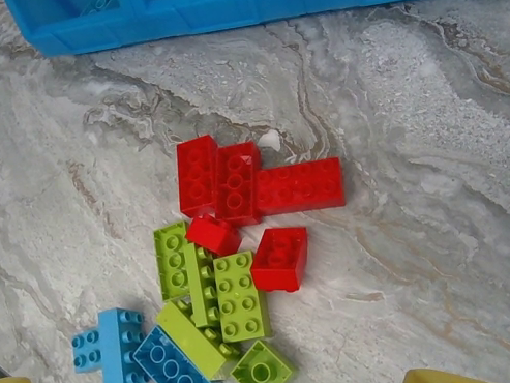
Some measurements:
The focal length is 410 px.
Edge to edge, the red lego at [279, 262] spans 3.5 cm.
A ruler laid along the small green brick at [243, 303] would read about 6.2 cm.
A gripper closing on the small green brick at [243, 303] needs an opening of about 3.4 cm.
